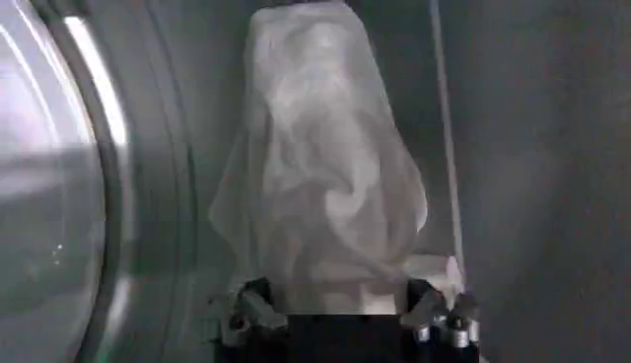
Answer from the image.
measured depth of the spot at <592, 348> (centimetres):
20.0
the spot at <603, 347> camera depth (centimetres):
19.9
depth reading for the spot at <523, 333> (centimetres):
21.3
